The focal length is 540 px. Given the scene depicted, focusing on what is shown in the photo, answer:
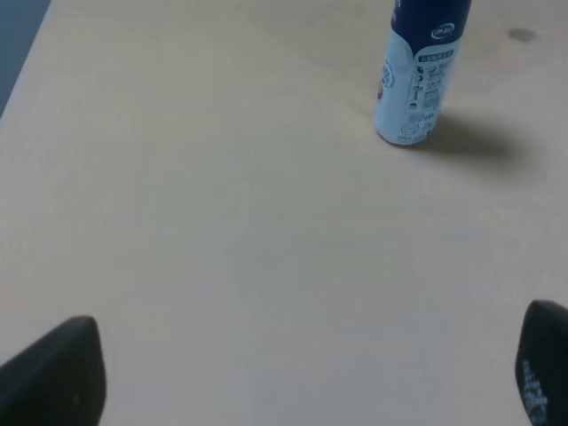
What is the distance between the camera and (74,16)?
535 mm

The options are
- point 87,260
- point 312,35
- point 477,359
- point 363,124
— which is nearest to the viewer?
point 477,359

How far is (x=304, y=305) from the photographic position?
364 mm

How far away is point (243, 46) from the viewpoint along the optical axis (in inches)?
20.00

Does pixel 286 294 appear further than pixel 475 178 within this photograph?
No

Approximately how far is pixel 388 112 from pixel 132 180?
206mm

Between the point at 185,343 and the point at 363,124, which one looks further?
the point at 363,124

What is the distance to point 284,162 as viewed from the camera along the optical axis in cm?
43.2

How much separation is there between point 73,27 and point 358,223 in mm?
343

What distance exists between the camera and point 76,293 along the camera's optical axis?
37.2cm

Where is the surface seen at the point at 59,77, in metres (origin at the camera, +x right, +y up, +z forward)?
(-0.202, 0.119, 0.490)

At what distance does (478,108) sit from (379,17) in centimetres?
14.2

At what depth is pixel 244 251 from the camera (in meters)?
0.388

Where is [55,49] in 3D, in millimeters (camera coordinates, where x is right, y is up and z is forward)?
(-213, 151, 511)

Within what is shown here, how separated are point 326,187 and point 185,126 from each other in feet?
0.433

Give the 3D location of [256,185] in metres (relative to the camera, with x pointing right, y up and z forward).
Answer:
(-0.020, 0.019, 0.420)

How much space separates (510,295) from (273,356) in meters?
0.165

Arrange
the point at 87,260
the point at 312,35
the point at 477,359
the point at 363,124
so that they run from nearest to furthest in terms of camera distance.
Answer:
the point at 477,359, the point at 87,260, the point at 363,124, the point at 312,35

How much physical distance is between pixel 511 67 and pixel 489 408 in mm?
306

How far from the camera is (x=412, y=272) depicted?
0.376m

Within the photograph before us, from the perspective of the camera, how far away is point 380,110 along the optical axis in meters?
0.425

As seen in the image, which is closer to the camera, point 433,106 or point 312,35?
point 433,106

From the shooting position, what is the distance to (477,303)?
0.364 meters
